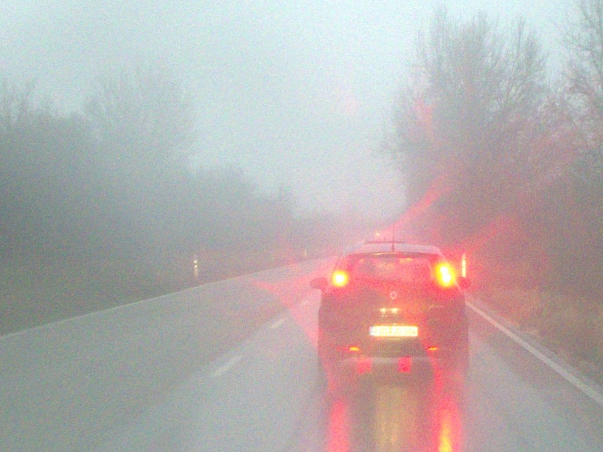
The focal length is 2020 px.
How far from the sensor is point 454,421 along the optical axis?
2110cm

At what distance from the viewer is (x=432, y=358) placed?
21092mm

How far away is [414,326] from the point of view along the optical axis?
21.1 m

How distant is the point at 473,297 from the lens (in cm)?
2109

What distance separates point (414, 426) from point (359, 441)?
609 millimetres

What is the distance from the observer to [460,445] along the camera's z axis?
20974 millimetres

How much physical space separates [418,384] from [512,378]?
0.99m

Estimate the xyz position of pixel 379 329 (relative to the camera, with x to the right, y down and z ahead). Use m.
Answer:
(0.81, 1.09, 21.19)

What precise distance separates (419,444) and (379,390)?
703 millimetres

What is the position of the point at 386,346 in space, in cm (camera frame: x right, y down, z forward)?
(89, 125, 2112)

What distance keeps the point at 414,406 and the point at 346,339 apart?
3.27ft

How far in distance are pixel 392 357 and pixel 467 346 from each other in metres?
0.80

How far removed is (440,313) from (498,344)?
686 millimetres

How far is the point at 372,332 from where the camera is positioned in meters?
21.2

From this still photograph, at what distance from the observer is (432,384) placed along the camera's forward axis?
2108 cm

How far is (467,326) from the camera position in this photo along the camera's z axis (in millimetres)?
21090

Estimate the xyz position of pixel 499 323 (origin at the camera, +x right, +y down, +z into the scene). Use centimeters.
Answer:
(208, 102, 2110)

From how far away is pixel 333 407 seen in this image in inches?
833
